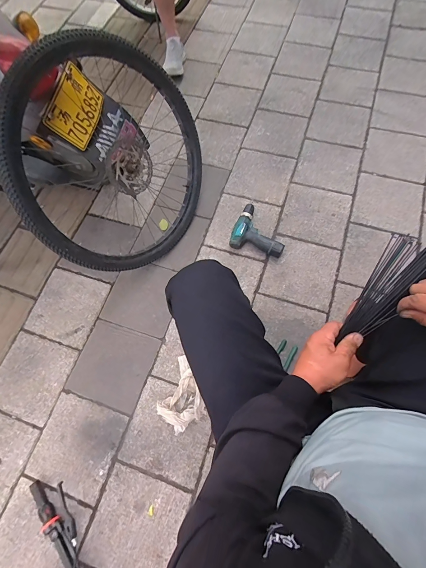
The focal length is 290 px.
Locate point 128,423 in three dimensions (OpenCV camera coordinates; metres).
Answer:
(-0.257, 0.426, 0.884)

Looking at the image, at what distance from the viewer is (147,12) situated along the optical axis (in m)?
1.450

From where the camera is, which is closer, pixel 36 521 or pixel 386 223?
pixel 36 521

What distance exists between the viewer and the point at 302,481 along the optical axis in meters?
0.298

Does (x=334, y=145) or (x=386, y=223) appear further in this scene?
(x=334, y=145)

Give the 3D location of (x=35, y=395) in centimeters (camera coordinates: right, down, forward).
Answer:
(-56.8, 35.8, 92.9)

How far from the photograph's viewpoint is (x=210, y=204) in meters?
1.147

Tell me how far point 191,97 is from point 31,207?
36.97 inches

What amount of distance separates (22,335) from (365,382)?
105.4 cm

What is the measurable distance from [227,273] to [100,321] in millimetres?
622

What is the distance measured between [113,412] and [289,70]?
64.66 inches

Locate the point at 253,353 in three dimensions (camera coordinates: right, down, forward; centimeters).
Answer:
(6.9, 11.9, 49.5)

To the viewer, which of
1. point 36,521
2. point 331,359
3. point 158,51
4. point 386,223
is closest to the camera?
point 331,359

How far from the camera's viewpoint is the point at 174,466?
0.837m

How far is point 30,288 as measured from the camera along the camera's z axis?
42.14 inches

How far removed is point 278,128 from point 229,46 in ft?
1.705

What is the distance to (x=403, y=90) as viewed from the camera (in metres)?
1.276

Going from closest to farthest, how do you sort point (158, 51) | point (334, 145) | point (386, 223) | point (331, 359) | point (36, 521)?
point (331, 359) → point (36, 521) → point (386, 223) → point (334, 145) → point (158, 51)

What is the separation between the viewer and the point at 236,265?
106.1 centimetres

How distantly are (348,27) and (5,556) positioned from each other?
2322 millimetres

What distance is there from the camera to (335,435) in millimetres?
354

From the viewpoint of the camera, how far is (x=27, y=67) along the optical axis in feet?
2.078

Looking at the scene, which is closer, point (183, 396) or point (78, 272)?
point (183, 396)
